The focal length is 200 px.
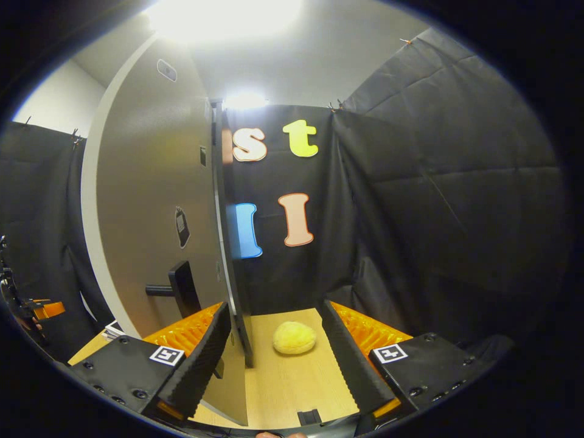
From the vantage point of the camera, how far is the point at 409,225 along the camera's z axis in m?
0.601

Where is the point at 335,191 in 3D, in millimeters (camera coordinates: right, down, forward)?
(233, -167, 1012)

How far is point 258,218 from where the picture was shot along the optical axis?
941 mm

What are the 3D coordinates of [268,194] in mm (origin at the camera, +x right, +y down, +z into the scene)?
(-115, -140, 958)

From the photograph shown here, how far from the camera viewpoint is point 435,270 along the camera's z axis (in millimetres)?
485

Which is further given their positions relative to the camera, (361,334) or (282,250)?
(282,250)

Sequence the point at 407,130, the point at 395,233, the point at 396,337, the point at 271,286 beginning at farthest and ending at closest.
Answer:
the point at 271,286 → the point at 395,233 → the point at 407,130 → the point at 396,337

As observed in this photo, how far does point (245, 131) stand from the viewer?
3.000 ft

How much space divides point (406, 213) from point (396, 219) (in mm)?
65

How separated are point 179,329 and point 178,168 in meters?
0.206

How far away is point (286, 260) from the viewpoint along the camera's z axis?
0.979m

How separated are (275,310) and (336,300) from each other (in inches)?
13.61

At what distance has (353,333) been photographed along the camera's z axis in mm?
95

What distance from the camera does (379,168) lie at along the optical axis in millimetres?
720

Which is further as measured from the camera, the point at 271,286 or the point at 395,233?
the point at 271,286

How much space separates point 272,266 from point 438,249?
75.2cm

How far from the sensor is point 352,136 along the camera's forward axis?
0.867m
